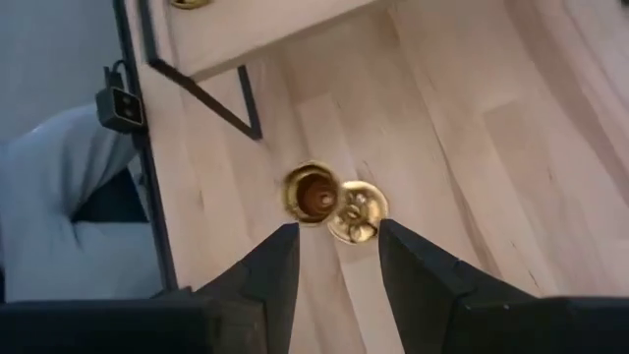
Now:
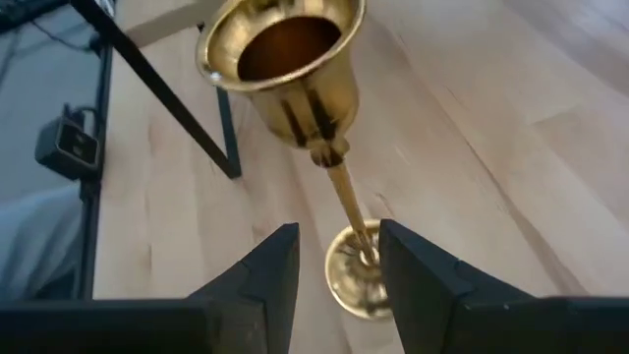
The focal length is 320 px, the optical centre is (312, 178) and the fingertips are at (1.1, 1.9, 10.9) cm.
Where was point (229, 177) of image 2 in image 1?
[252, 139]
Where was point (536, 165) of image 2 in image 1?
[476, 149]
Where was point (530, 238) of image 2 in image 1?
[461, 208]
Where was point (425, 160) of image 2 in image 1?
[399, 136]
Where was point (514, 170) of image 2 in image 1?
[460, 151]
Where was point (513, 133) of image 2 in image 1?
[466, 119]
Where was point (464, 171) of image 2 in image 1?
[426, 148]
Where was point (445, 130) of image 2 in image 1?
[417, 109]
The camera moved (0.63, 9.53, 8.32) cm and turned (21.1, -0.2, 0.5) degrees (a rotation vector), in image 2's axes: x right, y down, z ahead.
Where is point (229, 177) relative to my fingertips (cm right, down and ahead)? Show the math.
In image 1: (252, 139)
Lens distortion: small
Corrected for the turn = (252, 139) rotated by (-21.1, 0.2, -0.5) degrees = (252, 259)
Shift in y = 259 − 177 = 82 px
Pixels from centre = 259 − 178 = 81 px
Depth = (focal length × move down − pixels from centre × move ahead) / shift = (320 × 9.53 − 81 × 8.32) / 82 = (3049.6 − 673.92) / 82 = 2375.68 / 82 = 29.0 cm
Right of the camera = (x − centre x) × depth / focal length = (229 − 312) × 29.0 / 320 = -7.5 cm
Down from the camera = (y − centre y) × depth / focal length = (177 − 178) × 29.0 / 320 = -0.1 cm
From the fingertips = (right, down, depth) − fingertips = (-7.5, -0.1, 29.0) − (1.1, 1.9, 10.9) = (-8.6, -2.0, 18.1) cm
Would the fingertips close on that exact spot? no
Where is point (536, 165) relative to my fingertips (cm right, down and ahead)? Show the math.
In image 1: (476, 149)
Lens distortion: small
Corrected for the turn = (476, 149) rotated by (-21.1, 0.2, -0.5) degrees = (483, 268)
Shift in y = 268 − 165 = 103 px
Pixels from centre = 268 − 178 = 90 px
Depth = (focal length × move down − pixels from centre × move ahead) / shift = (320 × 9.53 − 90 × 8.32) / 103 = (3049.6 − 748.8) / 103 = 2300.8 / 103 = 22.3 cm
Right of the camera ≈ 15.8 cm
Down from the camera ≈ -0.9 cm
From the fingertips = (right, down, depth) − fingertips = (15.8, -0.9, 22.3) − (1.1, 1.9, 10.9) = (14.7, -2.8, 11.4) cm
Would the fingertips close on that exact spot? no
